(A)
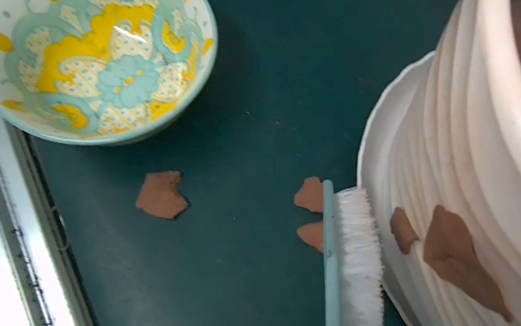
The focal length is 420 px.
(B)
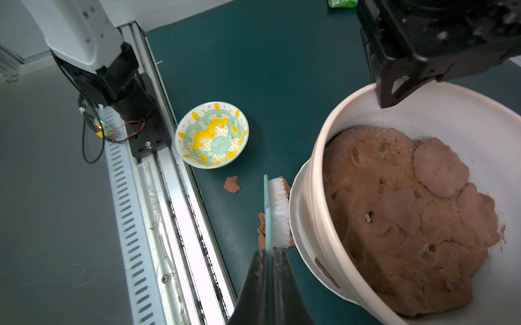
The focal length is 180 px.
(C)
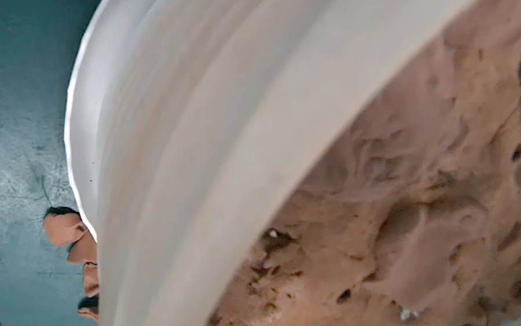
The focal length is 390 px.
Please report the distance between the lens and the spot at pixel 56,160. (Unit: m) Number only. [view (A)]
0.293
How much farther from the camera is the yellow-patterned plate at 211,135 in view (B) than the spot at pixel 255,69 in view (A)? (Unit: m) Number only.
0.051
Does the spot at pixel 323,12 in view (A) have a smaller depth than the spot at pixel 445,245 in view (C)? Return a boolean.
False
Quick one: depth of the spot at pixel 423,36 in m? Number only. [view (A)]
0.328
